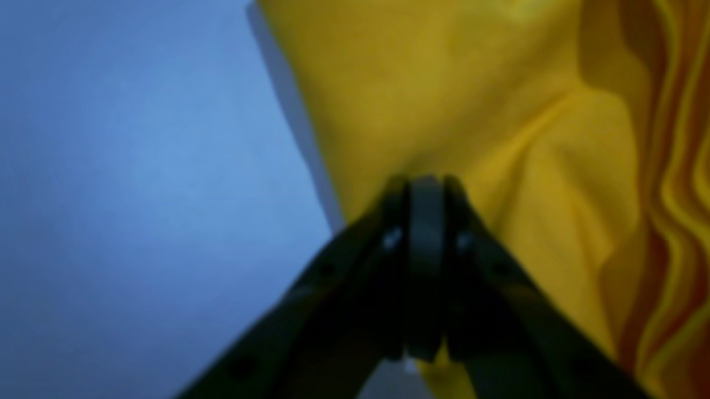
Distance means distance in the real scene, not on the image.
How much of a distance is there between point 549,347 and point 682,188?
11.0cm

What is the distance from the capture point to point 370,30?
0.125m

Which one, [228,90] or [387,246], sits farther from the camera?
[228,90]

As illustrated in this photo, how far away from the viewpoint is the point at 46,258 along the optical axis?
12.3cm

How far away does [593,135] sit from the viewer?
5.20 inches

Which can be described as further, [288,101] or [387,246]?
[288,101]

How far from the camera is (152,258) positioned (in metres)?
0.125

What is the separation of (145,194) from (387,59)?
0.075m

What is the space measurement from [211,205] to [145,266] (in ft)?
0.076

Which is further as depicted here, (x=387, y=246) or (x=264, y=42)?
(x=264, y=42)

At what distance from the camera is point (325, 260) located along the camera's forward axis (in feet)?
0.293

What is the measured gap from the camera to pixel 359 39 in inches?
4.93

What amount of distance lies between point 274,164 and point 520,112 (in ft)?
0.240

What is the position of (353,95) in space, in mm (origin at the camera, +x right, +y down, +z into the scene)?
(0, -28, 124)

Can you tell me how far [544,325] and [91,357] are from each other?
0.376ft

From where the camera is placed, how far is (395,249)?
0.095m

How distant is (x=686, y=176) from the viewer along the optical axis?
0.132m

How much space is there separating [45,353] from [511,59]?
147 mm

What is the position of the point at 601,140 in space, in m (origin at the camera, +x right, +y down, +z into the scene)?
(0.080, -0.020, 0.133)

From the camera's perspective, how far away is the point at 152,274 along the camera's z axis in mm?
125

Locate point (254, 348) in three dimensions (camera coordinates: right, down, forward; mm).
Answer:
(-15, 23, 68)
